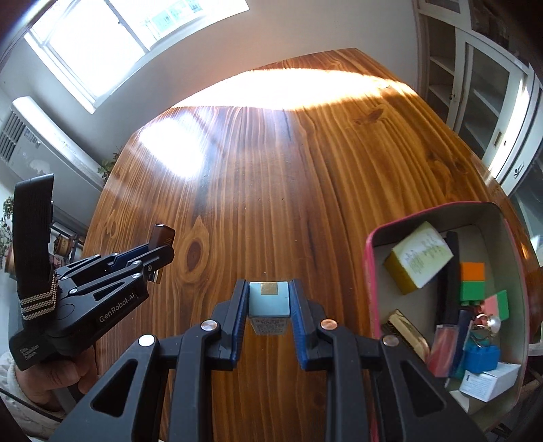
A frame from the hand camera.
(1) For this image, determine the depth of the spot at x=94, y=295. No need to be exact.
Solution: About 9 cm
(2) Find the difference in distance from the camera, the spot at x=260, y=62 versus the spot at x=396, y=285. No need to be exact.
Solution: About 71 cm
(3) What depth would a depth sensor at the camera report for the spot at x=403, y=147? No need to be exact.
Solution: About 24 cm
